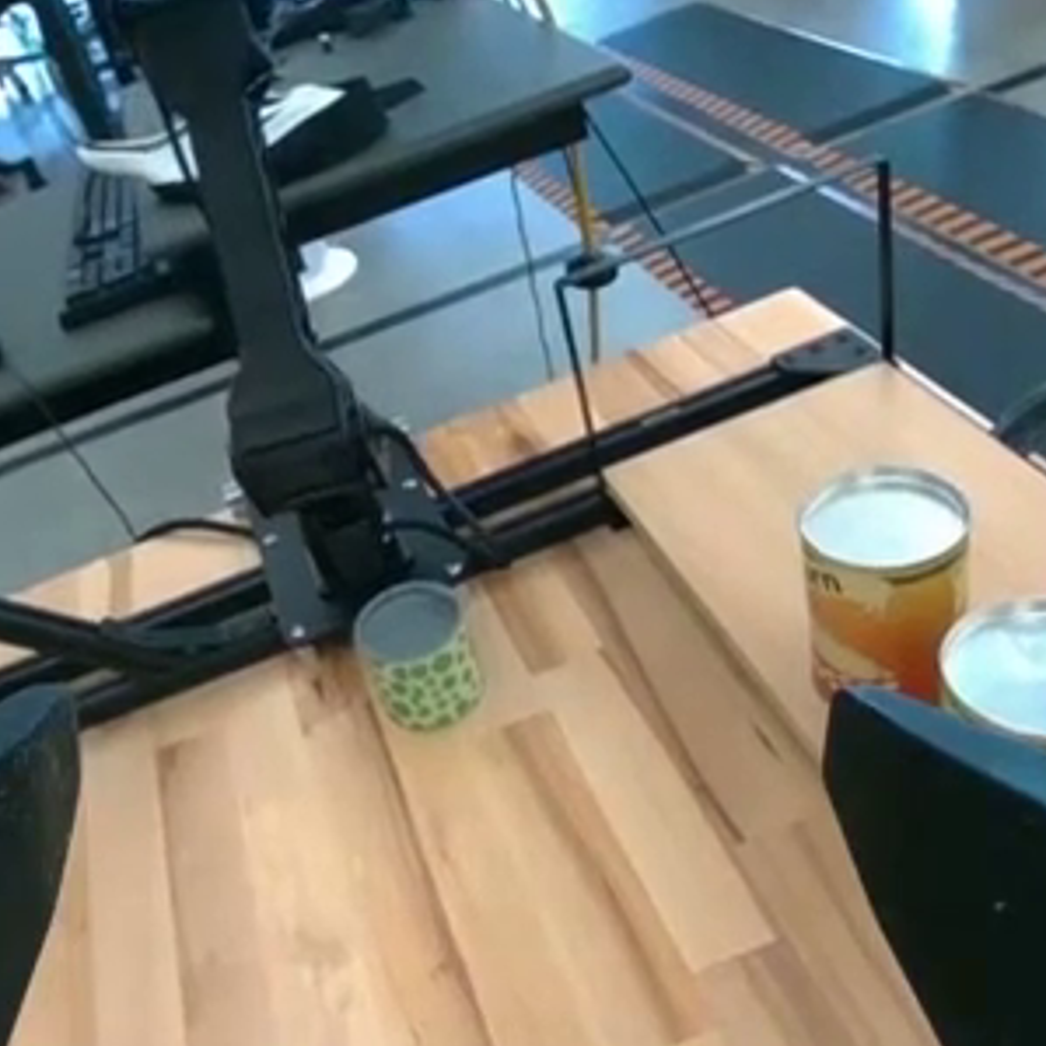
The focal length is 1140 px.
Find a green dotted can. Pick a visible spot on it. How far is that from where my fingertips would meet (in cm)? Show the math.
Where the fingertips would meet: pixel (467, 725), depth: about 10.9 cm
Green dotted can: pixel (414, 645), depth: about 63.6 cm
Forward = object depth - fingertip depth = 63.6 - 10.9 = 52.7 cm
Right of the fingertips: about 2.1 cm
Down from the fingertips: about 4.5 cm
Total distance = sqrt(forward^2 + right^2 + down^2) = sqrt(52.7^2 + 2.1^2 + 4.5^2) = 52.9 cm
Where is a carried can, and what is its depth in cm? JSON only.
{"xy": [1044, 662], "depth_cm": 40.4}
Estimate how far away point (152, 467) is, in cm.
255.0
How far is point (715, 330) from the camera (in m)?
0.865
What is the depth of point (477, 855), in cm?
57.8
